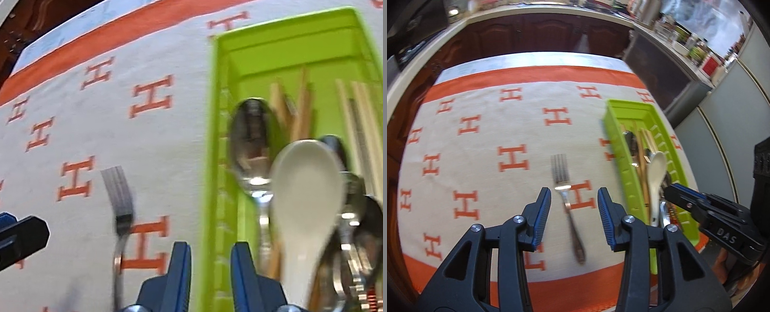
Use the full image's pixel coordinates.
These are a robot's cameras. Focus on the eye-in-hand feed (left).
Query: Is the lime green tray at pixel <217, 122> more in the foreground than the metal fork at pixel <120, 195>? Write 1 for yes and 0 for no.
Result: 1
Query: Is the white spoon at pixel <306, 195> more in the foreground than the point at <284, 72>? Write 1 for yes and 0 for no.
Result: 1
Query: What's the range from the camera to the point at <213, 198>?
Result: 18.4 centimeters
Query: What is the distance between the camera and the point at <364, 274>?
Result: 14.5 centimeters
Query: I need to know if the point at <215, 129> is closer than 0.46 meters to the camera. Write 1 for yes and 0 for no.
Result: 1
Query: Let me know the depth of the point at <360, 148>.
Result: 19.0 centimeters
